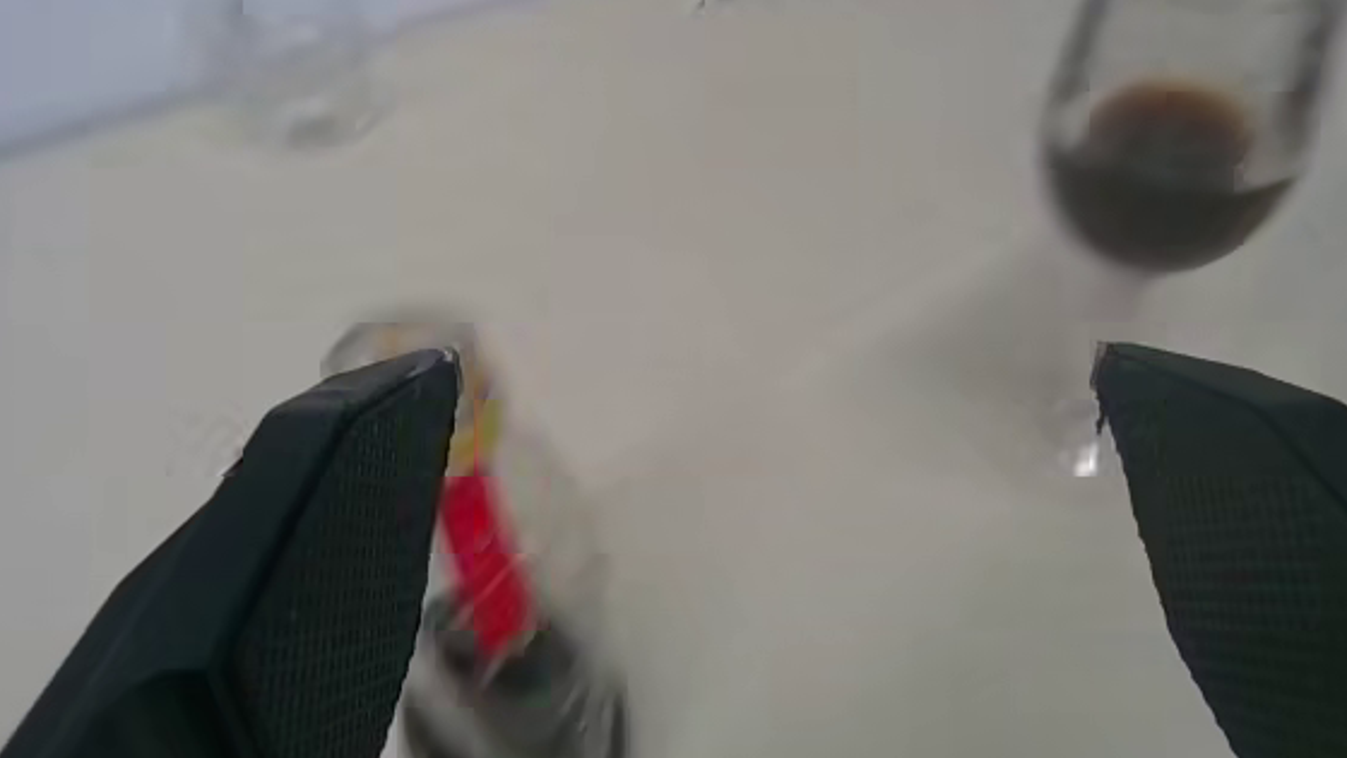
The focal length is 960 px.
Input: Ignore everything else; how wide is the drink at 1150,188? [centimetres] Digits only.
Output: 5.5
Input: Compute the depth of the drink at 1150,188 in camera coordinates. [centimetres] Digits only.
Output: 26.4
